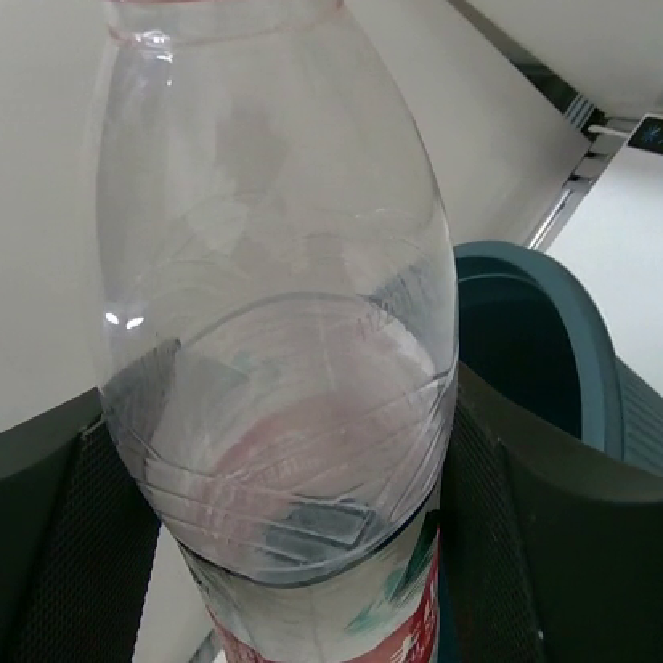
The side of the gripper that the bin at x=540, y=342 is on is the right.
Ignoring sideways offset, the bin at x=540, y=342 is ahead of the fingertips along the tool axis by 4.1 inches.
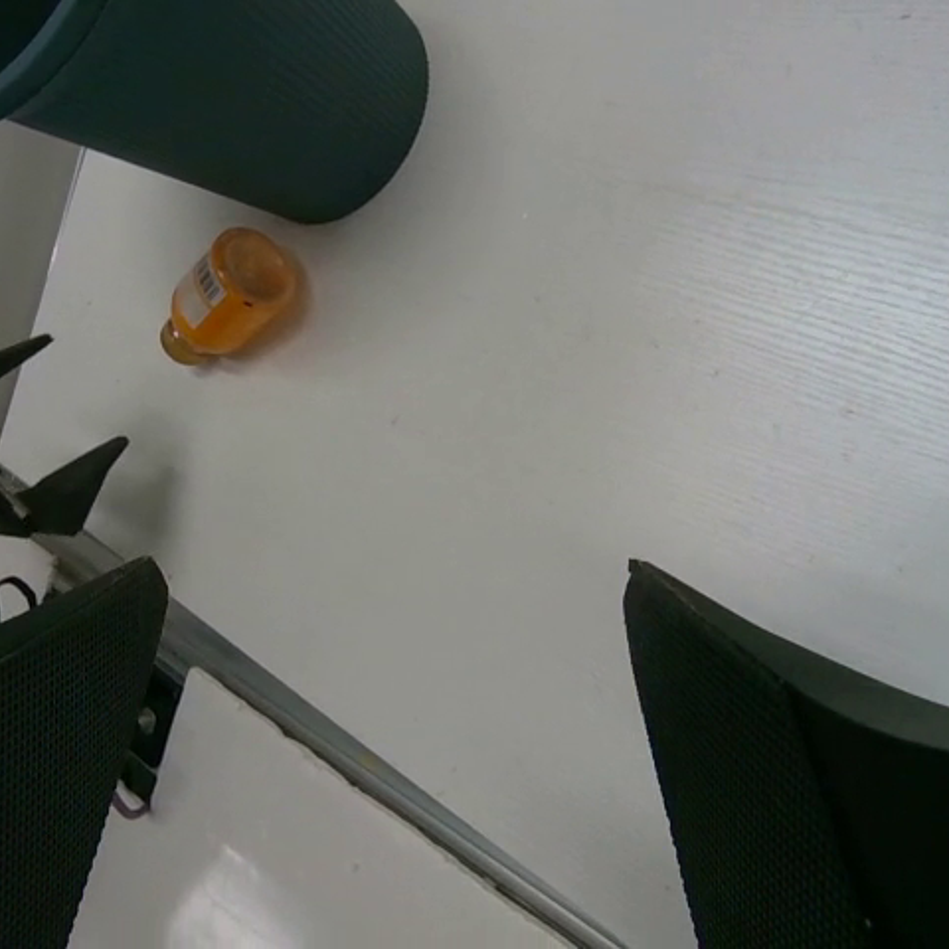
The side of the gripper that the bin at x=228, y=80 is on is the left.
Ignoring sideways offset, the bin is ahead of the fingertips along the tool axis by 13.0 inches.
